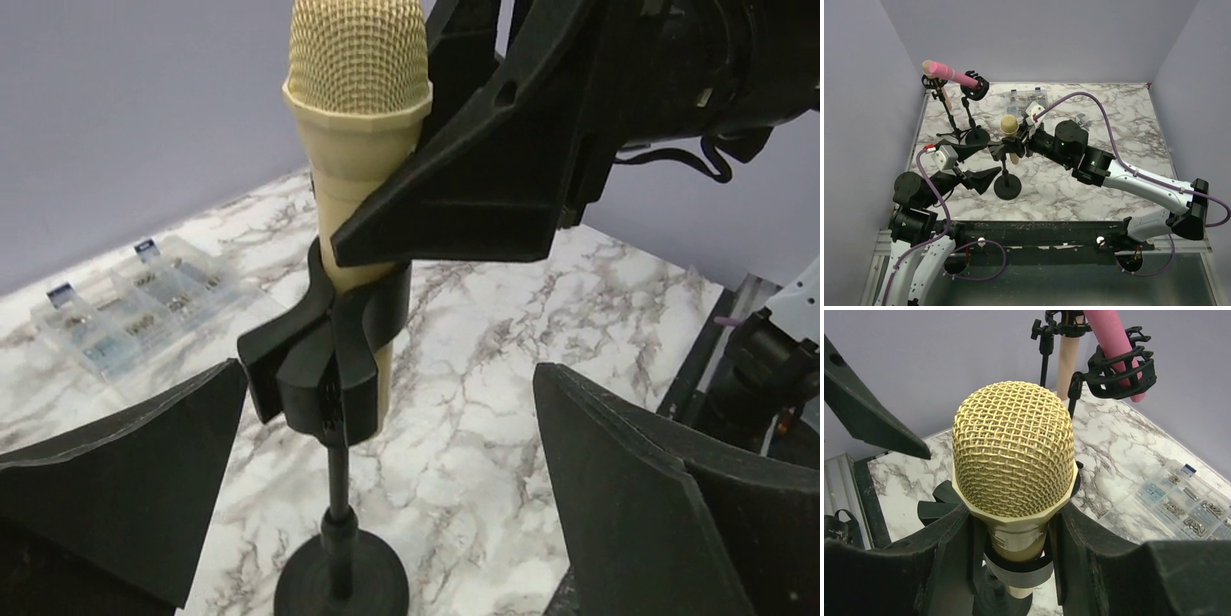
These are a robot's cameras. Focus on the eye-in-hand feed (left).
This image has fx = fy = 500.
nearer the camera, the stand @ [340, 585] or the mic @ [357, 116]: mic
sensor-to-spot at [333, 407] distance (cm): 18.5
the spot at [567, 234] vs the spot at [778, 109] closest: spot at [778, 109]
